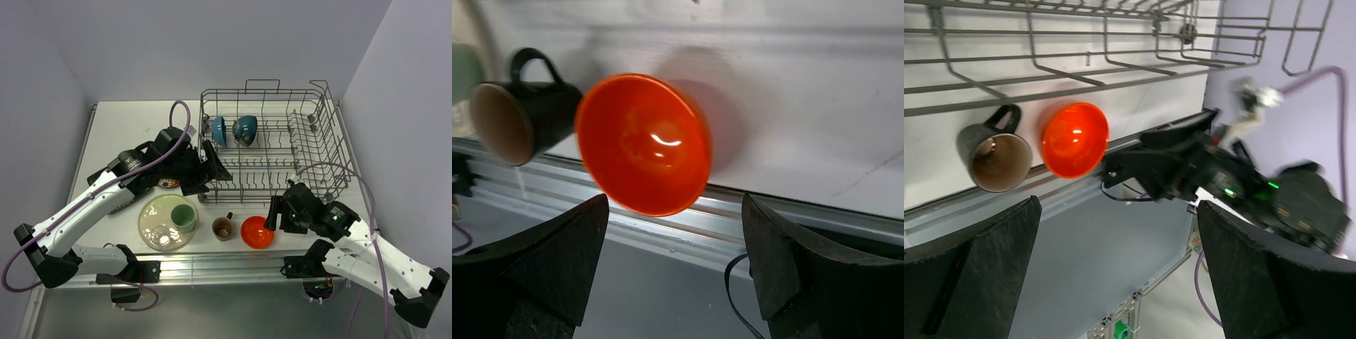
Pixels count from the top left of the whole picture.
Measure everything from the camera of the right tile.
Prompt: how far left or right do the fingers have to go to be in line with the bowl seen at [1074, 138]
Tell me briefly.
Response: For the bowl seen at [1074, 138]: 80 mm to the left.

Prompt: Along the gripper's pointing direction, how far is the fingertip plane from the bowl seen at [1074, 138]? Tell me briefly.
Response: 223 mm or so.

